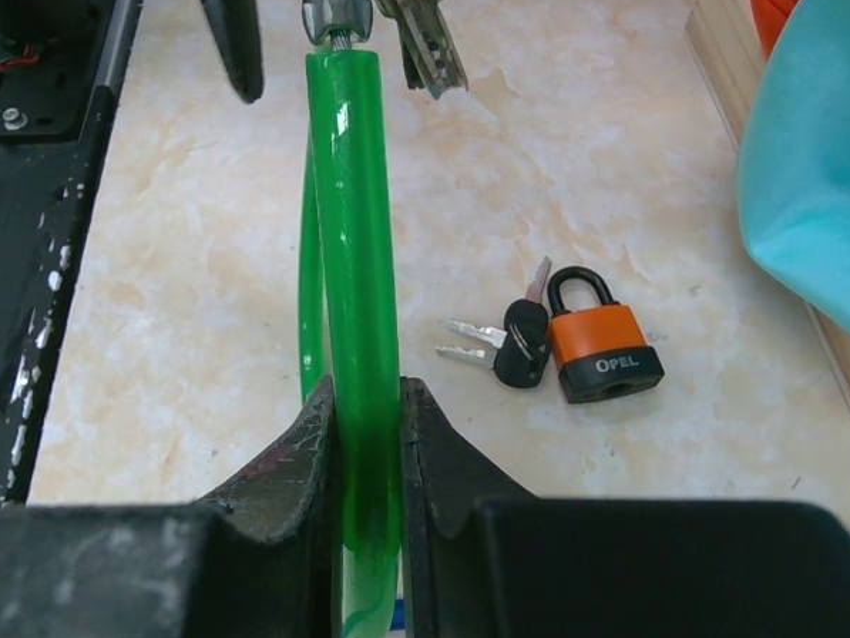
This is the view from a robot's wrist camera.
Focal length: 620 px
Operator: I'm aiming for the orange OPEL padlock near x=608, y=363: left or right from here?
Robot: right
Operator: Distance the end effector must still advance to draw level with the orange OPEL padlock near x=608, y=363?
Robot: 85 mm
